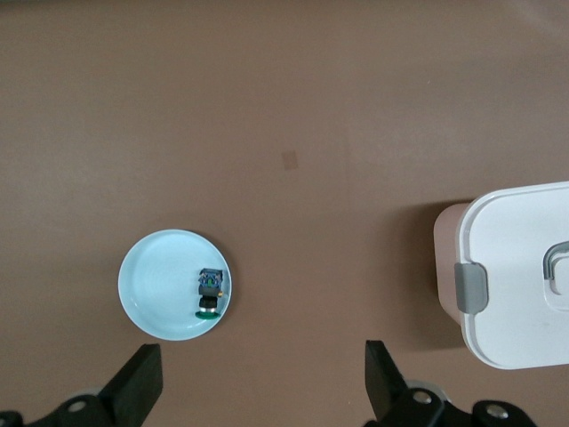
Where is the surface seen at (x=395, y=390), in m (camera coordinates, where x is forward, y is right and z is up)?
(0.113, 0.035, -0.057)

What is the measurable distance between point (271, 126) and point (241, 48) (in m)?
0.135

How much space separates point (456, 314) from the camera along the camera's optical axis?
1.691 feet

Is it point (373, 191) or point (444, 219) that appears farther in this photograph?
point (373, 191)

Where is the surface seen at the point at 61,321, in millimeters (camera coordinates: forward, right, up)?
(578, -382, -176)

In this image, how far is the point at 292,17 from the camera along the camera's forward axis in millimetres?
556

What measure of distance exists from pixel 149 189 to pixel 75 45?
0.846 feet

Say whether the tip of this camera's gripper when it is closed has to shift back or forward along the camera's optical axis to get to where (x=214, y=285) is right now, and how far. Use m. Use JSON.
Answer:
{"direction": "forward", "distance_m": 0.390}

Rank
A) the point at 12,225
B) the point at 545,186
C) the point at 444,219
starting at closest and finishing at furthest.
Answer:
the point at 545,186, the point at 444,219, the point at 12,225

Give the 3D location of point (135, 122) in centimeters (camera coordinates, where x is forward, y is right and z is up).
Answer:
(56.1, -24.8, 15.6)

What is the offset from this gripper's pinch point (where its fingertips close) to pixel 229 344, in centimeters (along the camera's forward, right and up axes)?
(42.3, -8.8, -15.5)

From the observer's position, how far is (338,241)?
0.581m

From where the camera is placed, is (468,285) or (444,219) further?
(444,219)

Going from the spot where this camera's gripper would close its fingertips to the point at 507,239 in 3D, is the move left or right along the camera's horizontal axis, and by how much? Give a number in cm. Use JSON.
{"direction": "right", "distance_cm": 28.9}

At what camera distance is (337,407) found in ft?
1.962

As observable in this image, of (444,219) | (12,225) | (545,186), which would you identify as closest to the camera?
(545,186)

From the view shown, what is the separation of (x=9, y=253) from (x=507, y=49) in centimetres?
89.6

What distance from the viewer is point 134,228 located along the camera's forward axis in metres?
0.572

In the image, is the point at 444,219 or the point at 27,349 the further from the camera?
the point at 27,349

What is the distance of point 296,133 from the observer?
0.568m

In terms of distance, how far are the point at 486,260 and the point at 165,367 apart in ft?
1.731

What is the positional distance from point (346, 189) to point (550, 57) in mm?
405

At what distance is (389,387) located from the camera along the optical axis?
11.4cm

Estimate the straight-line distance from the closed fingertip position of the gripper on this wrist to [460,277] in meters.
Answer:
0.363

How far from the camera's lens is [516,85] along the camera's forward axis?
57.2cm

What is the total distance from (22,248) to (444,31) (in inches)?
31.03

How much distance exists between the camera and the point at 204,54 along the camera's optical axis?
557 mm
